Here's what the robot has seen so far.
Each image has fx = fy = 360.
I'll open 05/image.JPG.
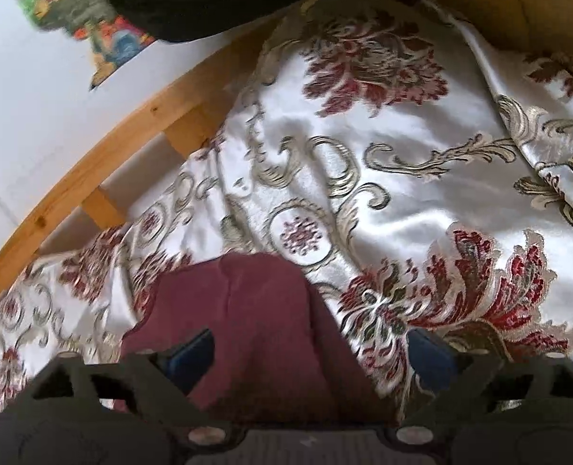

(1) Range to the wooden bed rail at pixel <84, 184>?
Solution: 0.520 metres
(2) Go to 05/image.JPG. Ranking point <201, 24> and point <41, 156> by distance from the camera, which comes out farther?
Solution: point <41, 156>
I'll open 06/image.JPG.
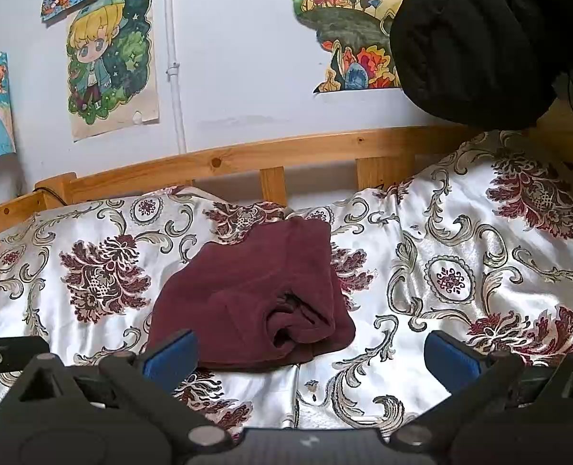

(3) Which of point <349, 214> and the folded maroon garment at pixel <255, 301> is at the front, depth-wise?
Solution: the folded maroon garment at pixel <255, 301>
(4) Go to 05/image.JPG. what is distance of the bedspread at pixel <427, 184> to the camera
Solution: 0.239 metres
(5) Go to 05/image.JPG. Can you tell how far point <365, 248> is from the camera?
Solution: 0.248 metres
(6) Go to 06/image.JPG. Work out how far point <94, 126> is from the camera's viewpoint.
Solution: 0.748 metres
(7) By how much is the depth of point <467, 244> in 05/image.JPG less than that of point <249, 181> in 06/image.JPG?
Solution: 0.539 metres
